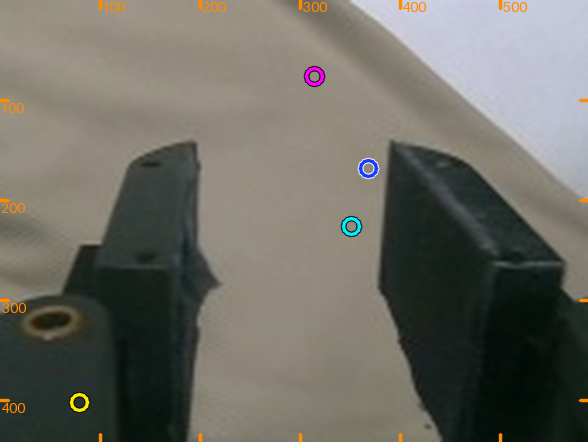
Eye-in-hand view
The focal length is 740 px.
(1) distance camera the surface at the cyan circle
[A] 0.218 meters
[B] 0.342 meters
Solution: A
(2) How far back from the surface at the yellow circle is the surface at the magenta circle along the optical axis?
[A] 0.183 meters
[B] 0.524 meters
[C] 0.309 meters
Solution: A
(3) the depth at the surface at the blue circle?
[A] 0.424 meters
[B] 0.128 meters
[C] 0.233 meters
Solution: C
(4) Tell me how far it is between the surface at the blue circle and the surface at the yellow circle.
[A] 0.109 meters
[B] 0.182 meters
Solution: B
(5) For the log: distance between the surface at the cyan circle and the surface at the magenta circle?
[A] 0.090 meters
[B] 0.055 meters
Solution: B
